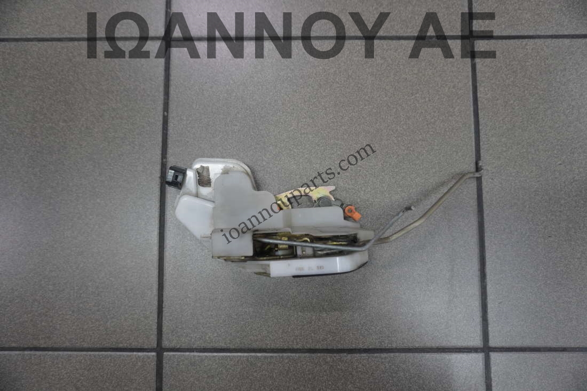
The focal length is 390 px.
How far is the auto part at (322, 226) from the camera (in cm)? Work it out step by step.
Opposite edges: (165, 174), (454, 189)
Actual size ≈ 28.8 cm
Size in pixels = √((454 - 165)² + (189 - 174)²) = 289 px
Distance = focal length × actual size / size in pixels = 390 × 28.8 / 289 = 38.9 cm
